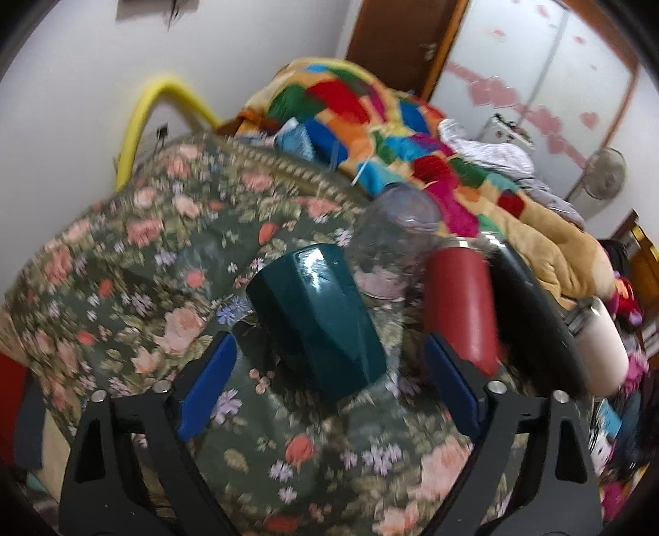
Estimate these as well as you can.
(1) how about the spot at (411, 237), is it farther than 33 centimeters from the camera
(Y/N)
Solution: N
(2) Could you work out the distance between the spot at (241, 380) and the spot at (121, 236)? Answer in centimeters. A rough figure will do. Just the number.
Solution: 23
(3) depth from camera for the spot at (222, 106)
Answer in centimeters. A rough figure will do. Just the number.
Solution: 117
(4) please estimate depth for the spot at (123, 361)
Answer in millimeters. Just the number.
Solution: 177
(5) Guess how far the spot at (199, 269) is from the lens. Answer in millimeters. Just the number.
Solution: 226
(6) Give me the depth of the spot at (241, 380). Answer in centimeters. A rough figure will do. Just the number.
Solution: 16
